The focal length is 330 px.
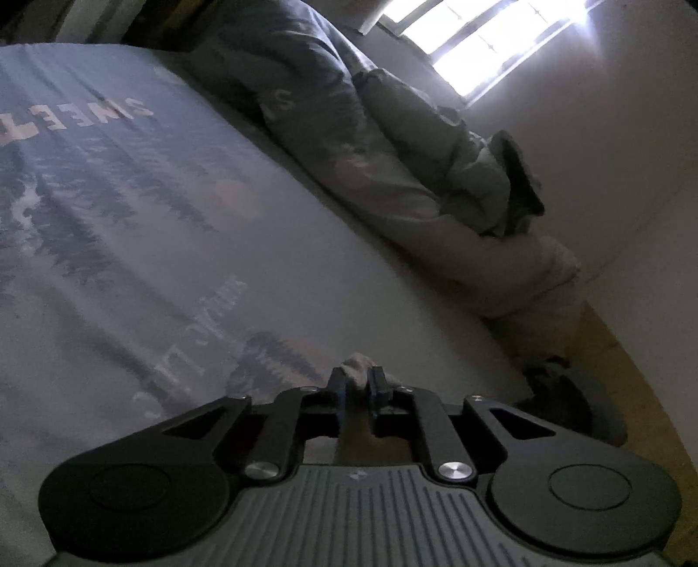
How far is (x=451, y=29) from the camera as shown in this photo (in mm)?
1028

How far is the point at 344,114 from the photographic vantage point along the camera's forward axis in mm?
645

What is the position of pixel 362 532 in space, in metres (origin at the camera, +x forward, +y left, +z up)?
(0.042, -0.001, -0.037)

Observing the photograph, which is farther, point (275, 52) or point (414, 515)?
point (275, 52)

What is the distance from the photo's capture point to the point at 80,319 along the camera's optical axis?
0.504 feet

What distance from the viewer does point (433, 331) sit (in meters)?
0.613

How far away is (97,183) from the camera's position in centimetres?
22.4

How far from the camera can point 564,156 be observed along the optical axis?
1.175m

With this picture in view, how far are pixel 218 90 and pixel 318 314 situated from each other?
24.40 inches

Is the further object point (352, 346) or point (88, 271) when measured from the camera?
point (352, 346)

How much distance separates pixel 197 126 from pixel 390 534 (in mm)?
590

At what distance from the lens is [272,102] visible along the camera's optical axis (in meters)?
0.613

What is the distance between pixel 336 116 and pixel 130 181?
50.3cm

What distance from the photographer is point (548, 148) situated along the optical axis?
1.169 meters

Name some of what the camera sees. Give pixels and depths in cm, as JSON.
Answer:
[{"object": "bed", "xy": [306, 244], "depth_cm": 46.5}]

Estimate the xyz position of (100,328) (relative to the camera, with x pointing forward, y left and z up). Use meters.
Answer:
(0.164, 0.168, -0.021)

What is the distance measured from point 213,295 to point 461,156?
727mm

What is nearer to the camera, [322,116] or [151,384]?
[151,384]
